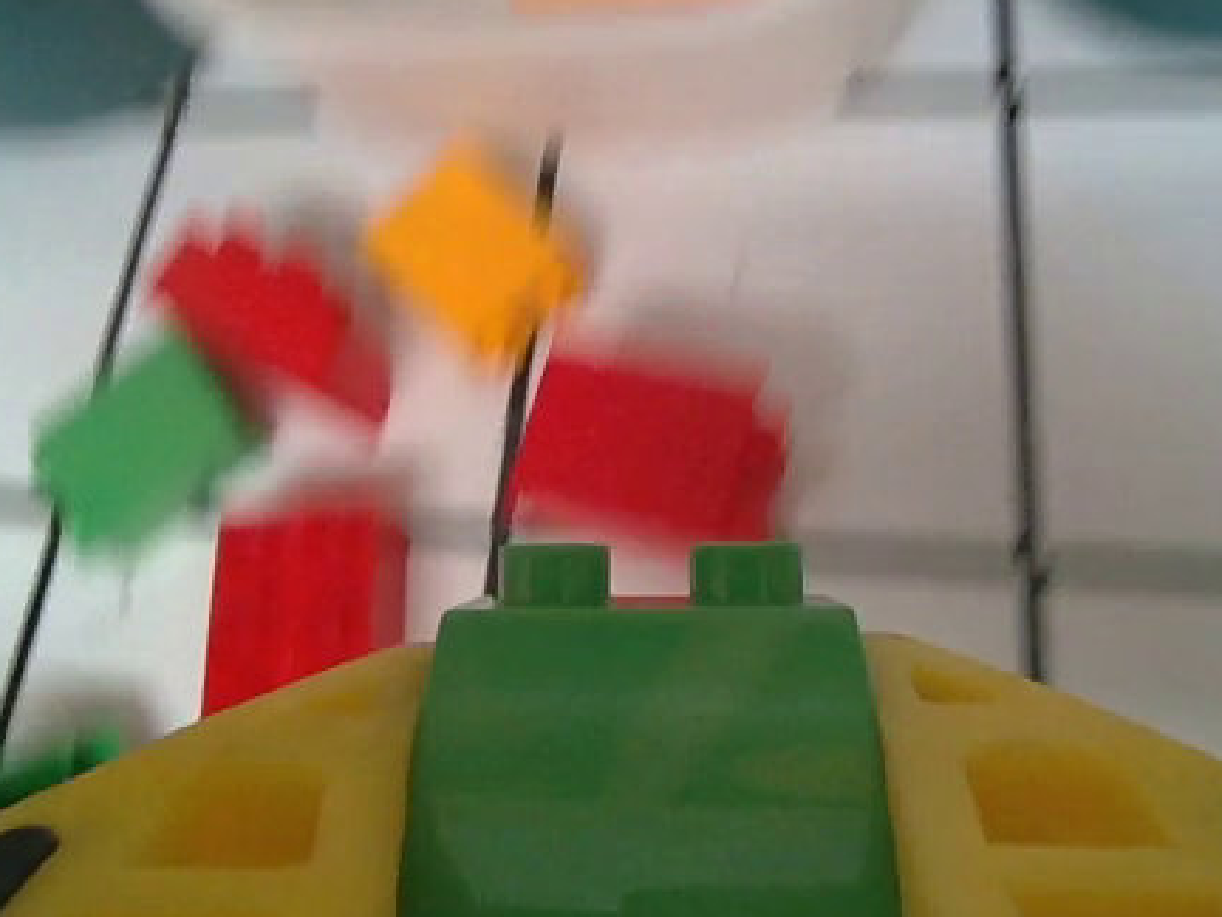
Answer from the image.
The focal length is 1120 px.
1. Is the yellow lego at pixel (468, 250) narrow enough for fingers limited to a 0.02 m opening?
No
2. Which is true of the yellow lego at pixel (468, 250) compared with the green lego at pixel (646, 782): it is farther from the camera, or it is closer to the camera?
Farther
3. To reach the red lego at pixel (312, 570), does the green lego at pixel (646, 782) need to go left or right, judging by the image?
Left
4. To end up at the red lego at pixel (312, 570), does the green lego at pixel (646, 782) have to move farther from the camera or closer to it?
Farther
